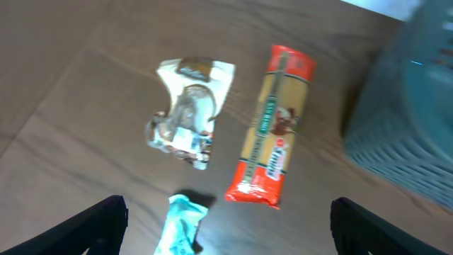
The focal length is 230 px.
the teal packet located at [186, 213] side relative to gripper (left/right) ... Left.
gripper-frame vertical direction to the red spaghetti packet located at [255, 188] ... Down.
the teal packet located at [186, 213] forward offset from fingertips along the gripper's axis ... 21.0 centimeters.
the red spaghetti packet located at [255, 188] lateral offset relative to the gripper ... 4.8 centimeters to the right.
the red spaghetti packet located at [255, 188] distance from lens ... 39.9 centimeters.
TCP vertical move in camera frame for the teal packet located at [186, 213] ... Down.
